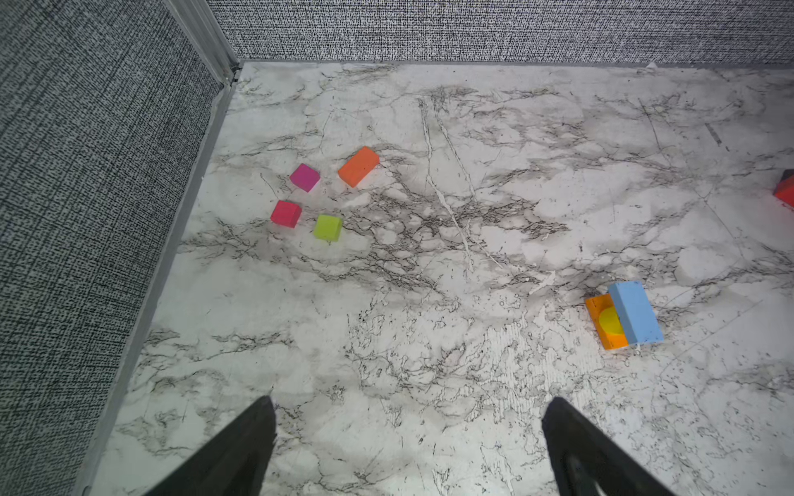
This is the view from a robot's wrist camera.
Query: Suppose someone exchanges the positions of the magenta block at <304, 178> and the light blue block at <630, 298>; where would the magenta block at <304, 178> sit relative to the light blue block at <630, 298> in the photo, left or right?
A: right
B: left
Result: A
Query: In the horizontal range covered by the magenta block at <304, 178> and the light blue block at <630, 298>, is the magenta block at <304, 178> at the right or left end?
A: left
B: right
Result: A
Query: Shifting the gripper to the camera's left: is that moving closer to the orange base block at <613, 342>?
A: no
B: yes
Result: A
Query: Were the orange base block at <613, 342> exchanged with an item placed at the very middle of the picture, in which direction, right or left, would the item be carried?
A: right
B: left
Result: A
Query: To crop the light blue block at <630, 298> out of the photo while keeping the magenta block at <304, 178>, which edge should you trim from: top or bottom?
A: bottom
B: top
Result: A
